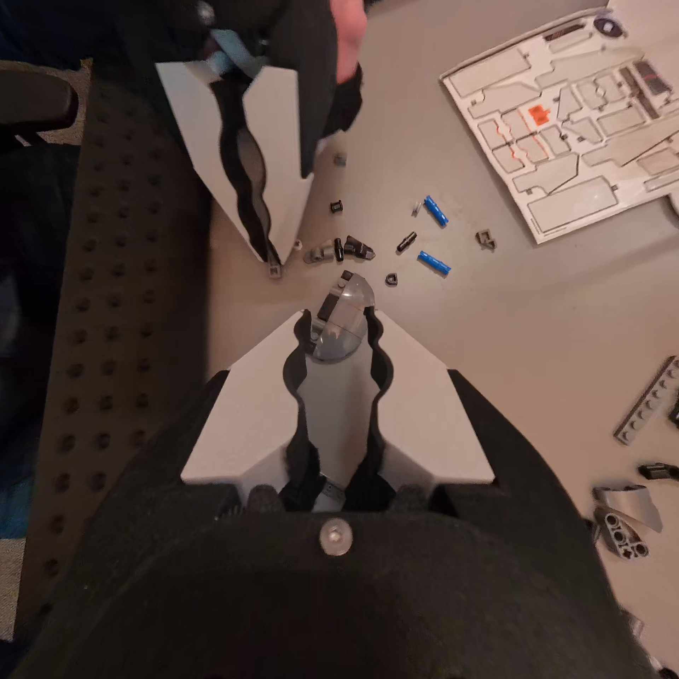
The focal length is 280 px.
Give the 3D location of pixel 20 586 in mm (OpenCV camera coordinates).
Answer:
(-172, 133, 154)

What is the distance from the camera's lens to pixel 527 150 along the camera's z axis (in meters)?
0.209

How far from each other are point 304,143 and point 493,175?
0.155 metres

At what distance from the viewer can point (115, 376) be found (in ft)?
0.574

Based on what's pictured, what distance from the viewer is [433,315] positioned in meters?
0.192

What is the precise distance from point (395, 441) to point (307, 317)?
75mm

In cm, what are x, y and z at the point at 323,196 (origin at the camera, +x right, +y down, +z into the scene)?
(-1.2, -10.9, 21.6)

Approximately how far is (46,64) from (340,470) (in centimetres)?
42.2

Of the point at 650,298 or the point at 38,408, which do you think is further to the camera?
the point at 38,408

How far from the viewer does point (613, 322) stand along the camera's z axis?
0.602 feet

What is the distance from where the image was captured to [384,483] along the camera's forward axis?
17.2 centimetres

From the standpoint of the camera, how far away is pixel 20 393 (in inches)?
9.83

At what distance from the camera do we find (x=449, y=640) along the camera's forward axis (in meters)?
0.039

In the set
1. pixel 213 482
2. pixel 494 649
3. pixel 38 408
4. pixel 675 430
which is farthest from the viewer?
pixel 38 408

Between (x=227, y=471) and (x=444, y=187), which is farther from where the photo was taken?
(x=444, y=187)

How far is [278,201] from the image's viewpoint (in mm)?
156

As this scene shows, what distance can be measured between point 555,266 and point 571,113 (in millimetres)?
121
